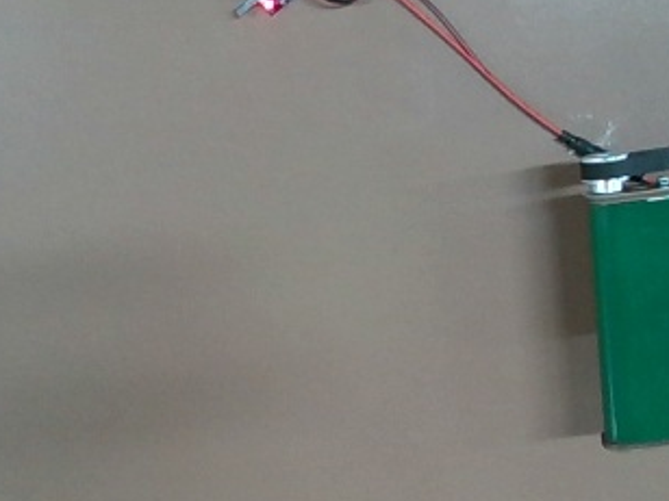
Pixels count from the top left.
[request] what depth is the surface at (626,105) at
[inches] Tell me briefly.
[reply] The surface at (626,105) appears at a camera distance of 21.2 inches.
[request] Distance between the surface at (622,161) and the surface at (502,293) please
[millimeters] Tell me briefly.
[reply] As the crow flies, the surface at (622,161) to the surface at (502,293) is 126 millimeters.
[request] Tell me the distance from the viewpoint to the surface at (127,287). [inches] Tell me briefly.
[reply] The camera is separated from the surface at (127,287) by 22.2 inches.
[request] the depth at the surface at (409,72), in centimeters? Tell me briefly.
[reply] The distance from the camera to the surface at (409,72) is 53.6 centimeters.
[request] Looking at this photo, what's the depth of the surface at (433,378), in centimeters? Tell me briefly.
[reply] In camera coordinates, the surface at (433,378) has a depth of 57.6 centimeters.
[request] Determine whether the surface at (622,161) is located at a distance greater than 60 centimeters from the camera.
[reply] no
